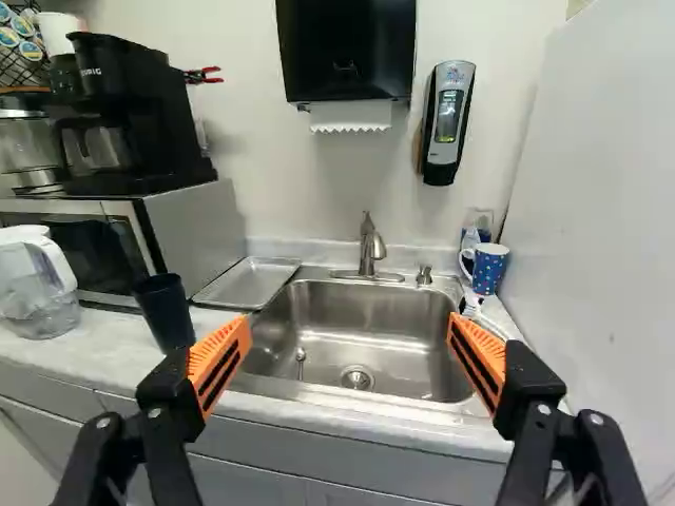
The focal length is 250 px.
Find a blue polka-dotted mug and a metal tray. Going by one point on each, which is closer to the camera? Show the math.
Blue polka-dotted mug: pixel (490, 255), depth ≈ 70.4 cm
Metal tray: pixel (249, 285), depth ≈ 83.9 cm
Compare the depths: 70.4 < 83.9
Closer: blue polka-dotted mug
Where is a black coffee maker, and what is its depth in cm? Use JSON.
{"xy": [124, 132], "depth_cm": 63.9}
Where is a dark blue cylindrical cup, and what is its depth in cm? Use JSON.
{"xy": [158, 294], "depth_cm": 50.1}
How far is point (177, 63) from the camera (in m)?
0.782
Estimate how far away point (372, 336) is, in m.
0.878
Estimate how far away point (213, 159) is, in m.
0.908
